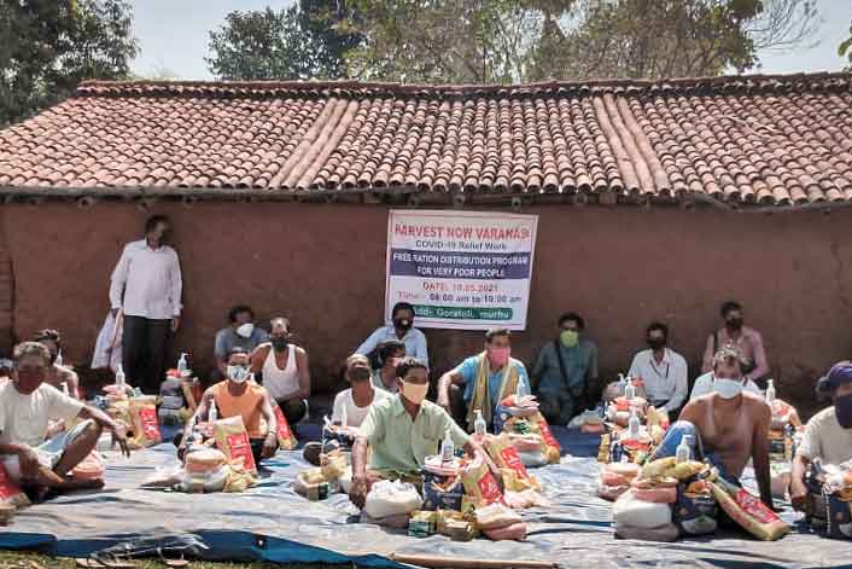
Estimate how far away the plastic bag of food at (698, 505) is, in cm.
579.3
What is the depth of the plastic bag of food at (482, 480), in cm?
595.7
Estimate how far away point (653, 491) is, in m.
5.793
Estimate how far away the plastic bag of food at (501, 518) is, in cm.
582.8
